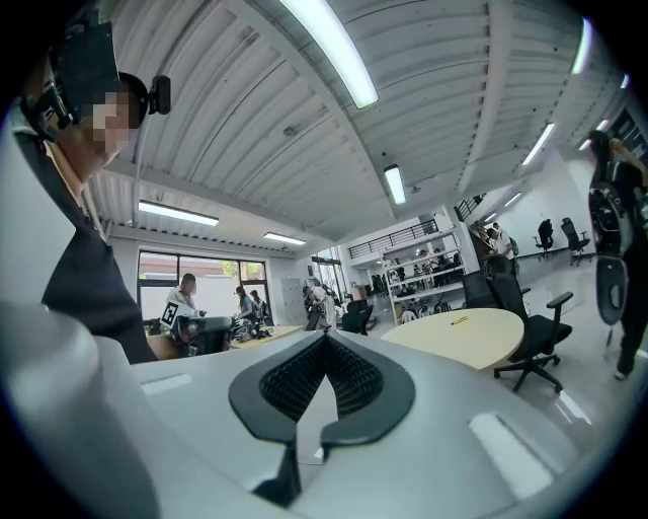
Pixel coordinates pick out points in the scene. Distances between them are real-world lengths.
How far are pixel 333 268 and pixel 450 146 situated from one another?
5147mm

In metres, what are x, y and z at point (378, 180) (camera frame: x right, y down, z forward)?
(0.836, -1.171, 2.231)

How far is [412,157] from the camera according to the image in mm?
2041

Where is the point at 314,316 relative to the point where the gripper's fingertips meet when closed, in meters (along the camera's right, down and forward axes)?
(-0.204, 1.104, 2.592)

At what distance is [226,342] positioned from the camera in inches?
11.45

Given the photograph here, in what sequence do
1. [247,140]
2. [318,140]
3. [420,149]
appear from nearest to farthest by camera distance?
[247,140], [318,140], [420,149]

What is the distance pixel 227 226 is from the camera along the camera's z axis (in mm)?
2964

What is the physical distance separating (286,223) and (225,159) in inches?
70.97

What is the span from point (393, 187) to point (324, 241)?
2.998 m

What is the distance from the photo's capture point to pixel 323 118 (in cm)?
128.7

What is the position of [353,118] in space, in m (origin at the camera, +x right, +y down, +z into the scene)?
(0.309, -1.501, 1.337)

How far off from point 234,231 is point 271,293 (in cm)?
229.7

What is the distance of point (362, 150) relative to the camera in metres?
1.605

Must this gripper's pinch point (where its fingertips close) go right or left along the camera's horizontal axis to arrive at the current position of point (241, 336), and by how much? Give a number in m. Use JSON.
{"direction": "left", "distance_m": 1.088}

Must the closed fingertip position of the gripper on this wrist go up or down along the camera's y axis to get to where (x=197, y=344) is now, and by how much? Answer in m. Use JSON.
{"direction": "down", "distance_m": 0.146}

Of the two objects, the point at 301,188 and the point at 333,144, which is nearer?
the point at 333,144

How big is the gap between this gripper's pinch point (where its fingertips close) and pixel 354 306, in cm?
190.0

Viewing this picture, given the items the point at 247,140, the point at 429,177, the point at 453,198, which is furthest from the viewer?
the point at 453,198

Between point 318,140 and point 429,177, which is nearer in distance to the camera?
point 318,140

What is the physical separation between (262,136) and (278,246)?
3.879 metres

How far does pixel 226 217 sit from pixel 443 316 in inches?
141.94

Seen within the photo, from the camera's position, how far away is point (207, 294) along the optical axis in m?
3.266

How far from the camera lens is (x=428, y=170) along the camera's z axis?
240.4 cm

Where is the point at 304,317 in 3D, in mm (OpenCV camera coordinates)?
(-716, 2115, 4829)

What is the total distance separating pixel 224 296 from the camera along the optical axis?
3646 millimetres

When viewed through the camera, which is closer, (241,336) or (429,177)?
(241,336)

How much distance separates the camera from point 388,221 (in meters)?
4.171
